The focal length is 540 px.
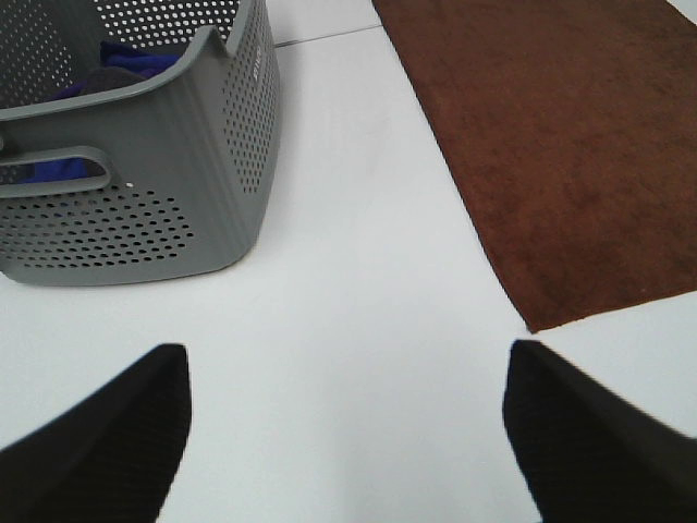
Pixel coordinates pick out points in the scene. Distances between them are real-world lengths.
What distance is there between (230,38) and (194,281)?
0.668 feet

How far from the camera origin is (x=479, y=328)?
1.340ft

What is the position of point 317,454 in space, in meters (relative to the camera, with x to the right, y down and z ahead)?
(-0.019, 0.145, 0.362)

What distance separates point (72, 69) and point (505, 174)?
1.628ft

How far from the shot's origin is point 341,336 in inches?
16.46

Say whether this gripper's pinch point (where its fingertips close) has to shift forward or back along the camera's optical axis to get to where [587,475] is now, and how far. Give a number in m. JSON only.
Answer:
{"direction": "back", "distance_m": 0.034}

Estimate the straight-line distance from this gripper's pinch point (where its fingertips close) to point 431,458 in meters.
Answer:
0.263

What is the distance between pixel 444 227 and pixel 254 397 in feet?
0.709

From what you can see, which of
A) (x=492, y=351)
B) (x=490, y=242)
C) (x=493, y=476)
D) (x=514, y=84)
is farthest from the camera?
(x=514, y=84)

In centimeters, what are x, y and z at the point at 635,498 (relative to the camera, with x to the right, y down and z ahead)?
(3.9, 3.5, 7.3)

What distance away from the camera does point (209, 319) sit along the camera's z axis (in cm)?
44.2

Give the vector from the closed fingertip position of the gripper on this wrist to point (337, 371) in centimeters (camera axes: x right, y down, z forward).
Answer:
(-0.7, 6.7, 27.9)

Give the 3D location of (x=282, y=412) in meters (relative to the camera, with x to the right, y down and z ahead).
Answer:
(-0.045, 0.124, 0.384)

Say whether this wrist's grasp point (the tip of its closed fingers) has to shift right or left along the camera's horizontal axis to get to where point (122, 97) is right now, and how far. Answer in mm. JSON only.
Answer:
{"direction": "left", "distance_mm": 129}

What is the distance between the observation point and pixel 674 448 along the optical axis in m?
0.077

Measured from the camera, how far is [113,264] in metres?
0.442

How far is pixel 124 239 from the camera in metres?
0.417

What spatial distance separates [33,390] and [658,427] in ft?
1.481

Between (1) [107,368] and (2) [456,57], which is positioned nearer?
(1) [107,368]

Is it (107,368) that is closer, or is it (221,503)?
(221,503)

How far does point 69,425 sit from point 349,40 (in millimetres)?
678

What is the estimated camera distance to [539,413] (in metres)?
0.103

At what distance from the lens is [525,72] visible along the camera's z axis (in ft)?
1.991

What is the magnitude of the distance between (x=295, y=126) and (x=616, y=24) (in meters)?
0.404

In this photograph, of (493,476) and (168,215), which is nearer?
(493,476)

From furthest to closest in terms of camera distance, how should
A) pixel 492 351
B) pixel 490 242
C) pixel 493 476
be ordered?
1. pixel 490 242
2. pixel 492 351
3. pixel 493 476

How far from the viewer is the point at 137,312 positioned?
0.456 m
